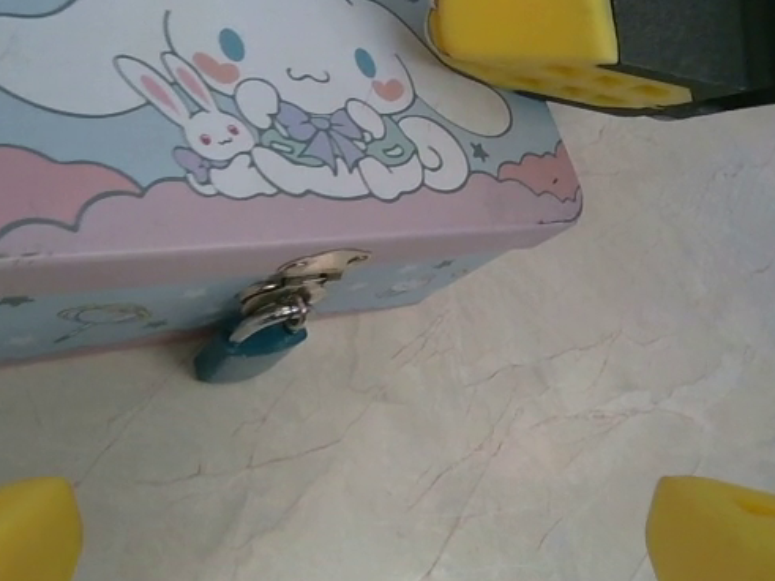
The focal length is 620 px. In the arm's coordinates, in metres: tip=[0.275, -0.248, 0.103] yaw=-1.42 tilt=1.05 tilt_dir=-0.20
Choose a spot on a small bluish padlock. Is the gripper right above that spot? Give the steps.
Small bluish padlock: at (247, 352)
Going straight down, the gripper lands at: (188, 554)
Error right in the picture ≈ 0.001 m
Error up in the picture ≈ 0.045 m
Picture right, in the arm's axes = (cos(yaw), sin(yaw)) = (cos(-1.42), sin(-1.42)) = (0.150, -0.989)
Picture up, in the arm's axes = (-sin(yaw), cos(yaw)) = (0.989, 0.150)
Move = error right × picture right + error up × picture up = 0.001 × (0.150, -0.989) + 0.045 × (0.989, 0.150) = (0.045, 0.006) m
New position = tip + move = (0.275, -0.248) + (0.045, 0.006) = (0.320, -0.242) m
Distance to move = √(0.045² + 0.006²) = 0.045 m
Lined up (within 0.02 m)? 0.045 ≥ 0.02, so no
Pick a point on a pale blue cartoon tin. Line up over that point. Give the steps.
Pale blue cartoon tin: at (179, 86)
Going straight down, the gripper lands at: (188, 554)
Error right in the picture ≈ -0.036 m
Error up in the picture ≈ 0.075 m
Picture right, in the arm's axes = (cos(yaw), sin(yaw)) = (cos(-1.42), sin(-1.42)) = (0.150, -0.989)
Picture up, in the arm's axes = (-sin(yaw), cos(yaw)) = (0.989, 0.150)
Move = error right × picture right + error up × picture up = -0.036 × (0.150, -0.989) + 0.075 × (0.989, 0.150) = (0.069, 0.047) m
New position = tip + move = (0.275, -0.248) + (0.069, 0.047) = (0.344, -0.201) m
Distance to move = √(0.069² + 0.047²) = 0.083 m
Lined up before moving (within 0.02 m)? 0.083 ≥ 0.02, so no
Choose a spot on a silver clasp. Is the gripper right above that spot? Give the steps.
Silver clasp: at (294, 284)
Going straight down, the gripper lands at: (188, 554)
Error right in the picture ≈ 0.001 m
Error up in the picture ≈ 0.052 m
Picture right, in the arm's axes = (cos(yaw), sin(yaw)) = (cos(-1.42), sin(-1.42)) = (0.150, -0.989)
Picture up, in the arm's axes = (-sin(yaw), cos(yaw)) = (0.989, 0.150)
Move = error right × picture right + error up × picture up = 0.001 × (0.150, -0.989) + 0.052 × (0.989, 0.150) = (0.052, 0.007) m
New position = tip + move = (0.275, -0.248) + (0.052, 0.007) = (0.327, -0.241) m
Distance to move = √(0.052² + 0.007²) = 0.052 m
Lined up (within 0.02 m)? 0.052 ≥ 0.02, so no
